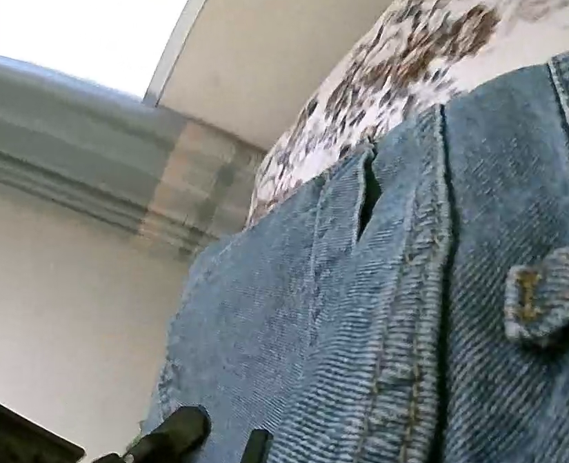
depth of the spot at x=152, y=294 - 2.20 m
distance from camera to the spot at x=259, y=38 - 1.65 m
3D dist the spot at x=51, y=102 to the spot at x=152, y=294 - 1.17 m
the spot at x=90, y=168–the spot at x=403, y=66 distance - 1.70 m
